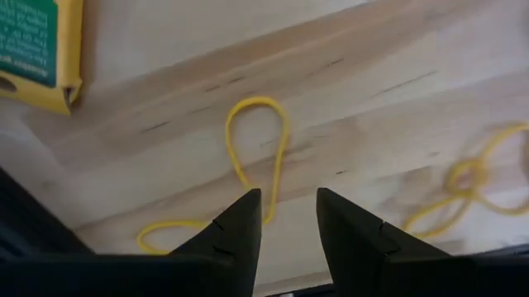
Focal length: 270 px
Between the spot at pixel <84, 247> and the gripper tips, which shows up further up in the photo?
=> the gripper tips
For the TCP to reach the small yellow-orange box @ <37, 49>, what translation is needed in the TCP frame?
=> left by 9.3 centimeters; up by 5.7 centimeters; forward by 0.5 centimeters
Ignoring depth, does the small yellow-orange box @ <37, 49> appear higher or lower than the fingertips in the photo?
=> higher
